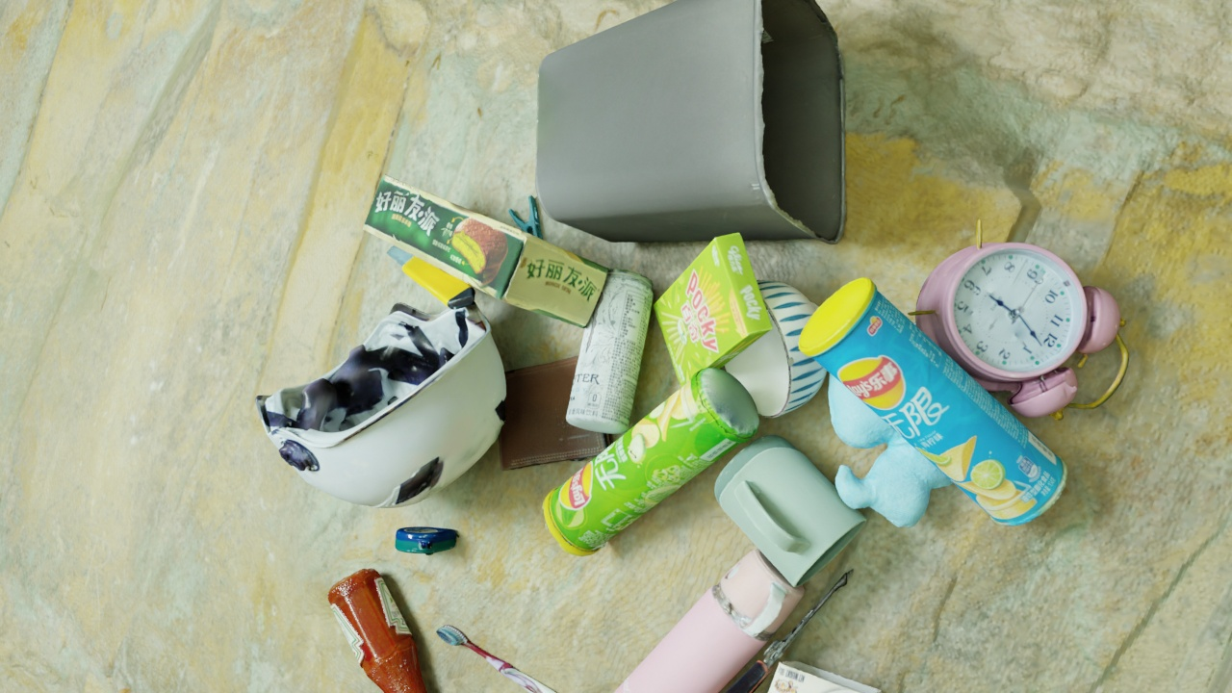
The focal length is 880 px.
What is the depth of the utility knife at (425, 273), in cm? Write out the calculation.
Edges: (387, 253), (474, 303)
Actual size across the view: about 10.3 cm
Size in pixels = sqrt((474 - 387)^2 + (303 - 253)^2) = 100 px
Distance from the camera = focal length * actual size / size in pixels = 880 * 10.3 / 100 = 90.6 cm
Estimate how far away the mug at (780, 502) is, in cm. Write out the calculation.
Edges: (735, 455), (834, 558)
Actual size across the view: about 11.8 cm
Size in pixels = sqrt((834 - 735)^2 + (558 - 455)^2) = 143 px
Distance from the camera = focal length * actual size / size in pixels = 880 * 11.8 / 143 = 72.6 cm
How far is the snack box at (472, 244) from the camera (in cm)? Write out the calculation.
Edges: (371, 202), (597, 302)
Actual size across the view: about 23.5 cm
Size in pixels = sqrt((597 - 371)^2 + (302 - 202)^2) = 247 px
Distance from the camera = focal length * actual size / size in pixels = 880 * 23.5 / 247 = 83.7 cm
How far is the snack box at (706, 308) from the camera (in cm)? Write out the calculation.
Edges: (698, 255), (734, 357)
Actual size across the view: about 9.3 cm
Size in pixels = sqrt((734 - 698)^2 + (357 - 255)^2) = 108 px
Distance from the camera = focal length * actual size / size in pixels = 880 * 9.3 / 108 = 75.8 cm
